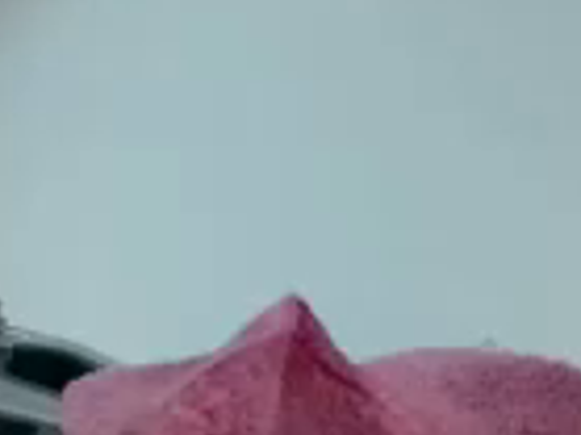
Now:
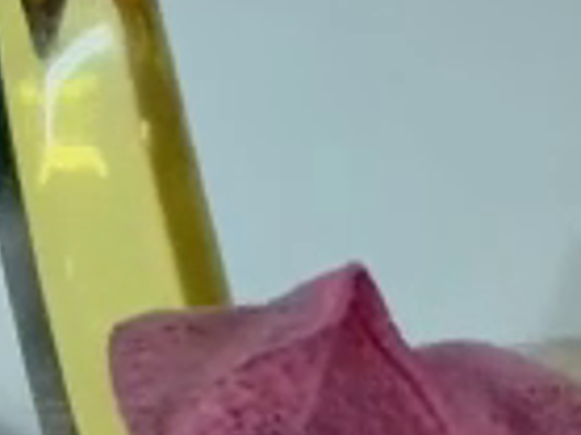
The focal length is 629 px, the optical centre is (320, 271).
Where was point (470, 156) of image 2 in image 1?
out of view
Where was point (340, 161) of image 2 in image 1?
[477, 221]
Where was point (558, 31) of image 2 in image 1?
out of view
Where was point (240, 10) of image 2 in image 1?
[402, 71]
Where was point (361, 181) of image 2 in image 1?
[493, 242]
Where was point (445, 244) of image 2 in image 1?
[561, 309]
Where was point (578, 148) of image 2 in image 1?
out of view
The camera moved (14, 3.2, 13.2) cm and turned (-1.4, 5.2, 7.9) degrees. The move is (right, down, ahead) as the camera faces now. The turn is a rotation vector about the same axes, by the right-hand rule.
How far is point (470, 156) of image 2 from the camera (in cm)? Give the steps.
In image 1: out of view, so can't triangulate
Depth by eye ≈ 100.3 cm
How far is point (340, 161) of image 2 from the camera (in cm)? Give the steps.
In image 1: (477, 221)
Lens distortion: small
Without the rotation = (477, 221) rotated by (1.4, -5.2, -7.9) degrees = (409, 190)
Parallax in x = 409 - 340 = 69 px
Pixels from centre = 409 - 320 = 89 px
Depth = (focal length × move right - pixels from centre × move ahead) / parallax = (629 × 14 - 89 × 13.2) / 69 = (8806 - 1174.8) / 69 = 7631.2 / 69 = 110.6 cm
